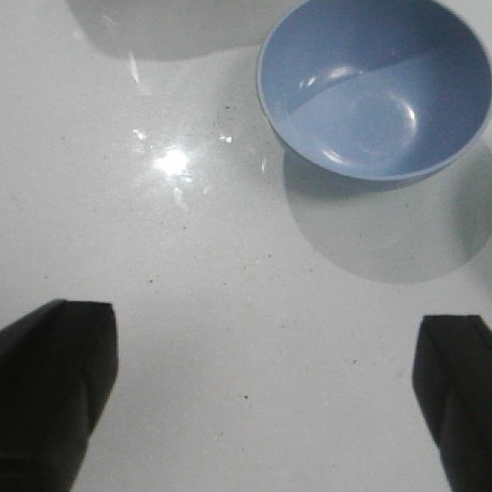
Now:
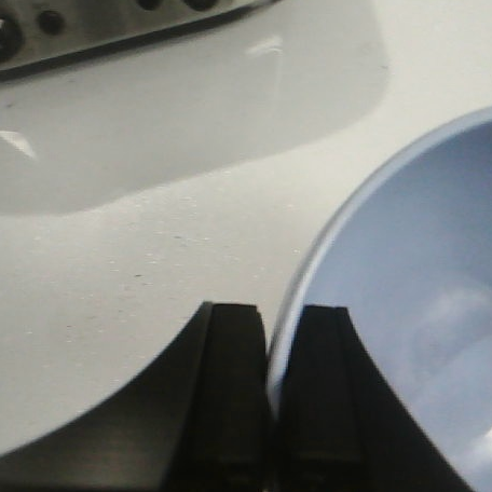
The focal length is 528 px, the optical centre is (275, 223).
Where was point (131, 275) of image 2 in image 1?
[221, 108]
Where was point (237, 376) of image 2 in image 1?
on the gripper
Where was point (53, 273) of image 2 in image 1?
[156, 101]
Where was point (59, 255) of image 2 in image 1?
[163, 88]
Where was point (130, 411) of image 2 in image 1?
on the gripper
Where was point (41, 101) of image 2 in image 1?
out of view
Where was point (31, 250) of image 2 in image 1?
[140, 83]
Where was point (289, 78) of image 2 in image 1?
out of view
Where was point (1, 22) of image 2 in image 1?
out of view
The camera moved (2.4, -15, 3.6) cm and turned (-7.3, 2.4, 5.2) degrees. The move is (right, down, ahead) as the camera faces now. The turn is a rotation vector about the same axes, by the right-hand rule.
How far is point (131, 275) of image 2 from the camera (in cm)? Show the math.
Same point in image 1: (221, 108)
Lens distortion: small
With the camera's turn undone = (221, 108) rotated by (7.3, -2.4, -5.2) degrees = (182, 41)
Shift in y = 41 - 275 = -234 px
Pixels from centre = 41 - 223 = -182 px
Depth = (focal length · move down - pixels from centre · move ahead) / shift = (528 · (-15) - (-182) · 3.6) / (-234) = (-7920 - (-655.2)) / (-234) = -7264.8 / (-234) = 31.0 cm
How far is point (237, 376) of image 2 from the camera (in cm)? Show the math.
Same point in image 1: it moves with the camera, so can't triangulate
Estimated depth ≈ 9.0 cm
